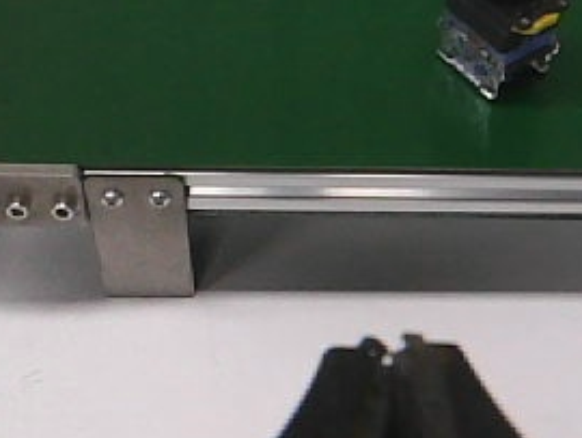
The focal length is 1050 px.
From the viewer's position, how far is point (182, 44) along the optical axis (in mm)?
400

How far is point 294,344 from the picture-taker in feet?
1.304

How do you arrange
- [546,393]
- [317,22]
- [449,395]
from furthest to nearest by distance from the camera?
1. [317,22]
2. [546,393]
3. [449,395]

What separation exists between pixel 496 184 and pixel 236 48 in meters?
0.113

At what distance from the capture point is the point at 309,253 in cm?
42.4

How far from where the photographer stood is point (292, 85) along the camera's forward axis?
15.20 inches

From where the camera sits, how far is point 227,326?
402 millimetres

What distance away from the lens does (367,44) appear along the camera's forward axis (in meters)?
0.401

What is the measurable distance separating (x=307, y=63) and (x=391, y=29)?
3.9cm

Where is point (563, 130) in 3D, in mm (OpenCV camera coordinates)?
(98, -32, 371)

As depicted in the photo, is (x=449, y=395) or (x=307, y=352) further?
(x=307, y=352)

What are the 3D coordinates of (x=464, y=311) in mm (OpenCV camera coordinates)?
(67, 36, 406)

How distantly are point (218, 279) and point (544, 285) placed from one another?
12.8 cm

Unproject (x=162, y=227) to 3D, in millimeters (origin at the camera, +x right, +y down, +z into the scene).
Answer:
(-45, 3, 376)

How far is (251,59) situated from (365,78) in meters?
0.043

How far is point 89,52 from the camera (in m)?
0.396

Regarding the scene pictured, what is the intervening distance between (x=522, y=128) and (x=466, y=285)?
74mm

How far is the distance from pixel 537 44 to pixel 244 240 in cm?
14.0

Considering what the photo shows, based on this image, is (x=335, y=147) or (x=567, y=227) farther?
(x=567, y=227)

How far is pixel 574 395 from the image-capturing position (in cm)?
38.3

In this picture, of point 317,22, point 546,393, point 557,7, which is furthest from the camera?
point 317,22

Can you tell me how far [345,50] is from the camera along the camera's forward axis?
0.398 m

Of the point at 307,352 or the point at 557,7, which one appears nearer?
the point at 557,7
